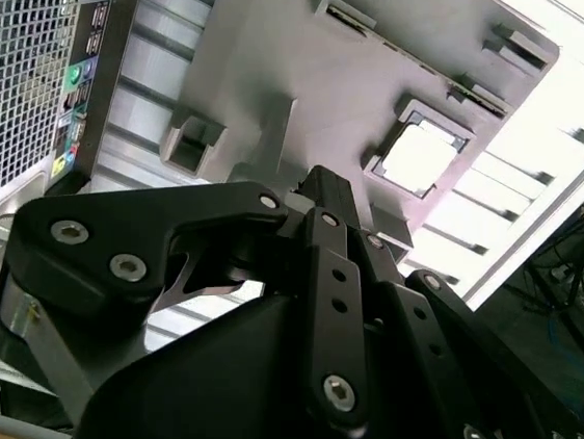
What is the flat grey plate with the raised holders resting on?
A ridged, light metallic surface
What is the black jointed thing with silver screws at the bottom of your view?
My gripper
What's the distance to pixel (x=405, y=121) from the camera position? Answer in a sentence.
I'd estimate 0.289 m.
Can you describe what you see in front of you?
My black gripper is in the foreground, above a flat grey plate with raised holders and slots, one of them holding a bright square piece. The plate lies on a ridged, light metallic surface. At the upper left there is a metal mesh panel beside a row of colored ports, and some dark cables are visible on the right.
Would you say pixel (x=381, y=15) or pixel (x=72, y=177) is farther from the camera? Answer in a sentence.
That's pixel (x=72, y=177).
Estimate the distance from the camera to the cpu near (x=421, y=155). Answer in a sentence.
The camera is 0.296 m from the cpu near (x=421, y=155).
